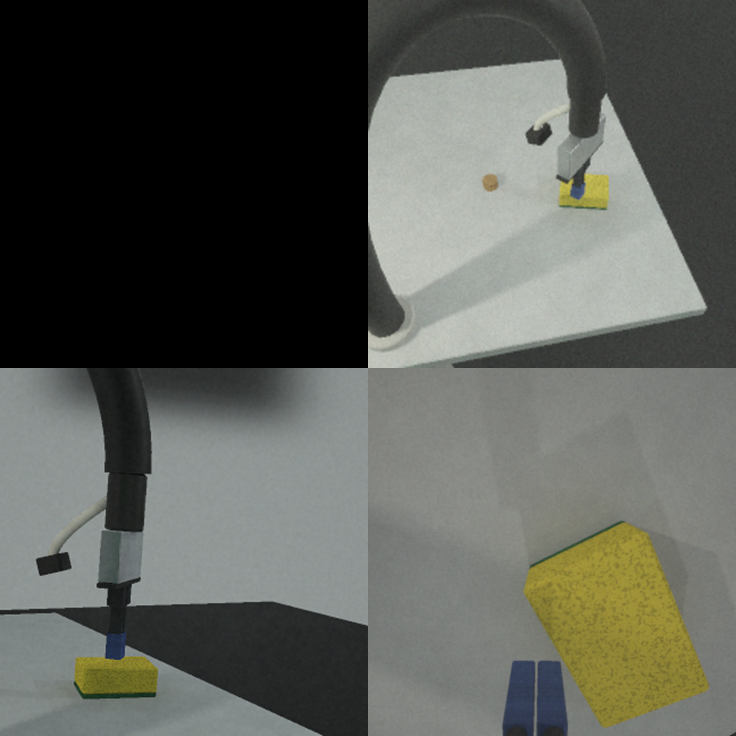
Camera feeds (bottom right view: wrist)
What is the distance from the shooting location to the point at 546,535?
15.8 cm

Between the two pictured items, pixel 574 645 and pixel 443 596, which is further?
pixel 443 596

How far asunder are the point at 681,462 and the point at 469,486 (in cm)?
12.1

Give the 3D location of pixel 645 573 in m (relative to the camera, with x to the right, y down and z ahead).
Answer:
(0.044, 0.010, 0.123)

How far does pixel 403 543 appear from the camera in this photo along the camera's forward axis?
6.24 inches

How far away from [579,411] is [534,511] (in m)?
0.058

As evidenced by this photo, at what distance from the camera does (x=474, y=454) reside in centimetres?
14.6

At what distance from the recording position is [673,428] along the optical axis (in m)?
0.144

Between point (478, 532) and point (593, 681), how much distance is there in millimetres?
108

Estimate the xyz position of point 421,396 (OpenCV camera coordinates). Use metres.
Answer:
(-0.069, -0.081, 0.139)

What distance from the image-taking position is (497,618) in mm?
172

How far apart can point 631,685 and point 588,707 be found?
0.070m

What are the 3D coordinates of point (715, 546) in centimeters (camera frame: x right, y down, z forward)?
(9.9, -0.3, 16.1)

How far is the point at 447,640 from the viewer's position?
0.577ft

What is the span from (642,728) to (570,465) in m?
0.201

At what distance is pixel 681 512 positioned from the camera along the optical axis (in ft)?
0.509

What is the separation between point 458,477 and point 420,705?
0.563 ft

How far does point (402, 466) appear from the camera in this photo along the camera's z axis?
147mm

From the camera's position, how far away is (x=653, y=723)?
0.640 feet
